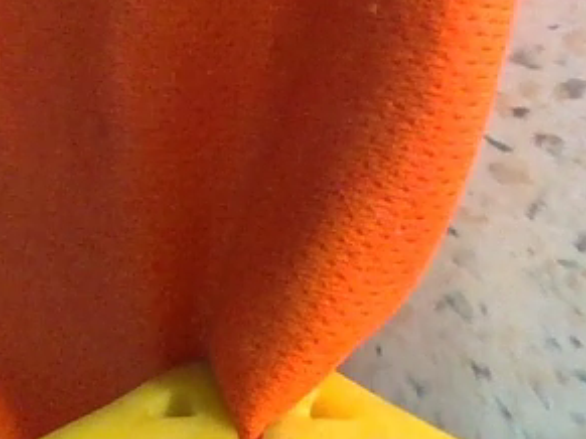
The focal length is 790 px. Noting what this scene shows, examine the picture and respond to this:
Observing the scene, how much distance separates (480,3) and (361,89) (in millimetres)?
15

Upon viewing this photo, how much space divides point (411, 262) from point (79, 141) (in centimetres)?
5.6

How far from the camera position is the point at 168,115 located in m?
0.107

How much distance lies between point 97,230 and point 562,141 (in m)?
0.067

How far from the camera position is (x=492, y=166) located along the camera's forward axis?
0.107 metres

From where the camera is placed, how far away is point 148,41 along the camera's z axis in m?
0.105

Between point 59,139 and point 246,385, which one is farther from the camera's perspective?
point 59,139

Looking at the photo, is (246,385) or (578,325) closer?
(246,385)

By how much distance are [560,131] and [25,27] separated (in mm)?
78

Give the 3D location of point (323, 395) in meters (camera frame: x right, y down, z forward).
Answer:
(0.003, 0.019, 0.086)

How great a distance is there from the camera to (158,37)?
105 millimetres

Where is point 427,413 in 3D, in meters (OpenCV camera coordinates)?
(0.020, 0.028, 0.121)

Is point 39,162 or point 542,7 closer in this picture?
point 542,7

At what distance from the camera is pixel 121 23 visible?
4.18 inches

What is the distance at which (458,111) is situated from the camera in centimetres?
8.1

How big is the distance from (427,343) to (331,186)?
0.142ft

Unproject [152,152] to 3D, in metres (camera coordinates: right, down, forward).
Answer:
(-0.020, -0.010, 0.109)

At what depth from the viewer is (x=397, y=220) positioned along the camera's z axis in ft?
0.271

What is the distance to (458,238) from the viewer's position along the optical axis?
0.111 m

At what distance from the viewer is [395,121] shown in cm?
8.1

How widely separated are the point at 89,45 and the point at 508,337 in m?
0.072
